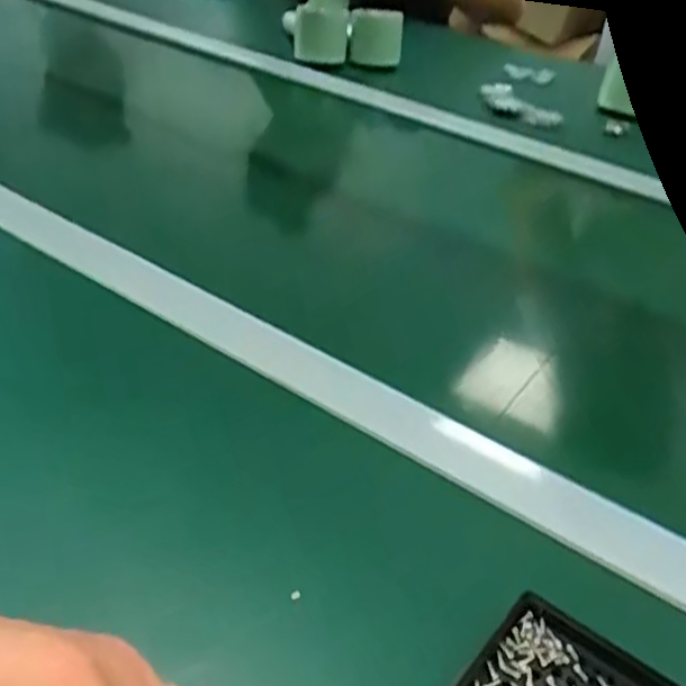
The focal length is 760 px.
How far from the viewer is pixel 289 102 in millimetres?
1076

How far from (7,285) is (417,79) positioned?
2.224 ft

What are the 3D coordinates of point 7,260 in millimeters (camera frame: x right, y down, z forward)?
(-234, -58, 532)

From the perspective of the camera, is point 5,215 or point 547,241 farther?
point 547,241

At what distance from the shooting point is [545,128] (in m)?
0.826

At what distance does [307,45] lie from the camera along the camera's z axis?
3.039 ft

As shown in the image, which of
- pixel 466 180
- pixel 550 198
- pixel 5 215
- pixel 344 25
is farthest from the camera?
pixel 466 180

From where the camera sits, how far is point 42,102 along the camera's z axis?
4.827ft

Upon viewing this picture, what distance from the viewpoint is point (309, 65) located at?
94.7 cm

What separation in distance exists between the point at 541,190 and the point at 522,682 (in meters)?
1.314

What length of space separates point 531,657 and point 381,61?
2.706 feet

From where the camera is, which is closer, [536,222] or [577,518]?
[577,518]

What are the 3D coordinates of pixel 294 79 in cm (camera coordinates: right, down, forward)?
(-6.1, -33.1, 95.5)

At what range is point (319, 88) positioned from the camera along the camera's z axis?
1.022 m

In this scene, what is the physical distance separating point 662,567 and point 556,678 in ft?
0.408

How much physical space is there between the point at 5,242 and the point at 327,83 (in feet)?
1.893

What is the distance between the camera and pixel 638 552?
0.393 metres

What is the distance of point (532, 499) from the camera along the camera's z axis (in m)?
0.418

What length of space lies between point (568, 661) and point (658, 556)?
0.387 ft

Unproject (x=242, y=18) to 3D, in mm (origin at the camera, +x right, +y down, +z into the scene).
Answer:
(-171, -550, 1291)

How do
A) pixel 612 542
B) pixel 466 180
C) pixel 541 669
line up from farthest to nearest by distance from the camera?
pixel 466 180, pixel 612 542, pixel 541 669

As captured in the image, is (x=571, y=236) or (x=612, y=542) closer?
(x=612, y=542)

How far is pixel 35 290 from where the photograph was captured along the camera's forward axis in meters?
0.529
